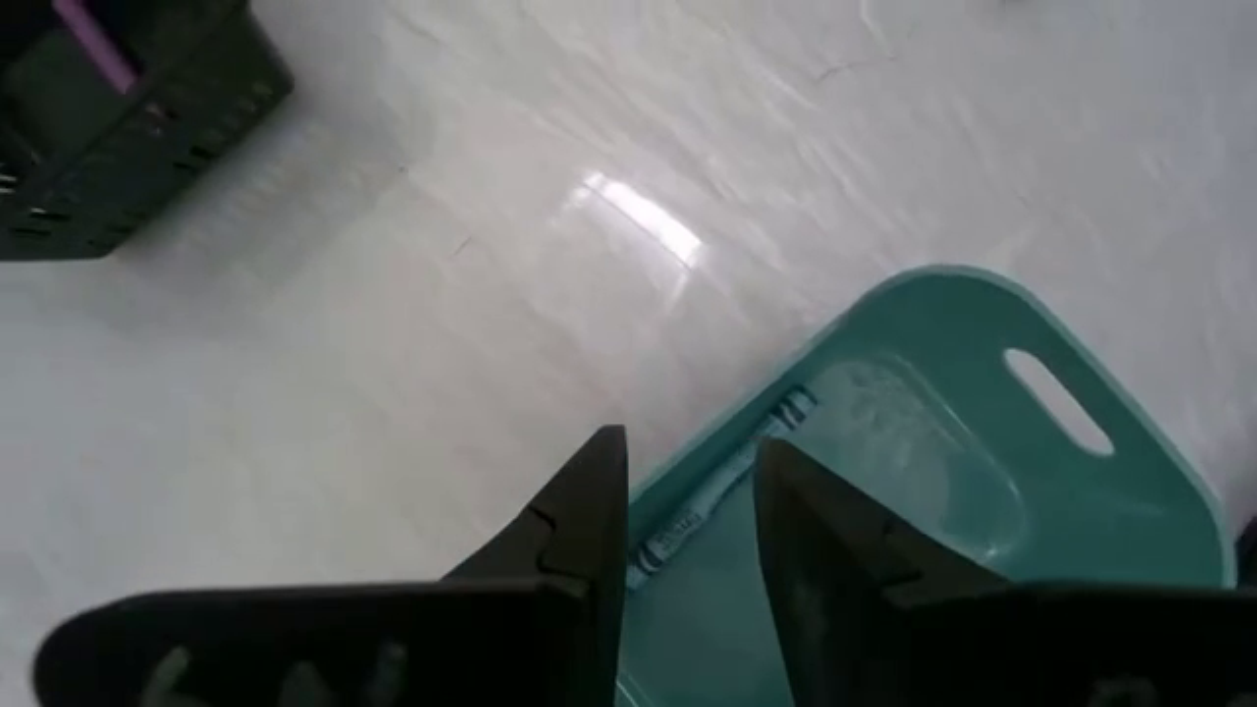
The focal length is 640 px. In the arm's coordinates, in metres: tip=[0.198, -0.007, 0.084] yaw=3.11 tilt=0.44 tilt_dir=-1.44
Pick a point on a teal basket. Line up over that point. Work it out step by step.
Teal basket: at (1071, 521)
Spot straight below the gripper: (687, 443)
Error right in the picture ≈ 0.105 m
Error up in the picture ≈ -0.021 m
Picture right, in the arm's axes = (cos(yaw), sin(yaw)) = (cos(3.11), sin(3.11)) = (-1.000, 0.032)
Picture up, in the arm's axes = (-sin(yaw), cos(yaw)) = (-0.032, -1.000)
Move = error right · picture right + error up · picture up = 0.105 · (-1.000, 0.032) + (-0.021) · (-0.032, -1.000) = (-0.104, 0.024) m
Goal = tip + move = (0.198, -0.007) + (-0.104, 0.024) = (0.094, 0.017) m
Length of the move = √((-0.104)² + 0.024²) = 0.107 m
Lined up before moving (within 0.02 m)? 0.107 ≥ 0.02, so no
